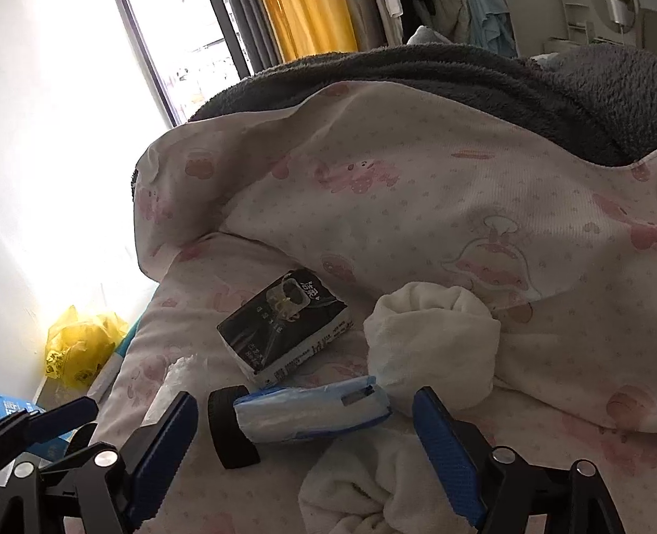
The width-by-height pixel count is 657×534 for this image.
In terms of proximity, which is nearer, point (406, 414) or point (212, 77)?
point (406, 414)

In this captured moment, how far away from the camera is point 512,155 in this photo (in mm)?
178

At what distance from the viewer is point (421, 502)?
0.274 ft

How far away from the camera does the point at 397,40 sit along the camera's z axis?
1.320 m

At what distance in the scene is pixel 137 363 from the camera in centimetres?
21.8

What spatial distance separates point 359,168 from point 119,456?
214 millimetres

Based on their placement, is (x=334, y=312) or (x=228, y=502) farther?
(x=334, y=312)

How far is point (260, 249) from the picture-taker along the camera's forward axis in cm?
30.8

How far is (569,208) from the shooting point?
13.0 centimetres

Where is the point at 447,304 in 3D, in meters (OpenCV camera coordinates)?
(0.060, 0.018, 0.153)

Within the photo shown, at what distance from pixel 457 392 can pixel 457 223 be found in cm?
8.6

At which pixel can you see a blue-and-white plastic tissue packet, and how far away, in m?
[311,412], 0.097 m

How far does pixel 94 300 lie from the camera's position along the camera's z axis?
1085 mm

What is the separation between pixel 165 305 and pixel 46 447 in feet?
2.141

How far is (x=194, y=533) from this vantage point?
0.345 feet

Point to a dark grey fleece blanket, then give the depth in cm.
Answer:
(487, 83), 22.0 cm

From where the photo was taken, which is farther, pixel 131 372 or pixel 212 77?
pixel 212 77

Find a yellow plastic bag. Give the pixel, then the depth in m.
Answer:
(79, 344), 0.766 m

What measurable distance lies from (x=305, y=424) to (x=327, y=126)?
0.217 meters

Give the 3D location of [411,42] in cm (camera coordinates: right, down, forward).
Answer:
(17.4, -45.4, 50.9)

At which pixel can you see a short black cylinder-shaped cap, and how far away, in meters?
(230,435), 0.137 meters
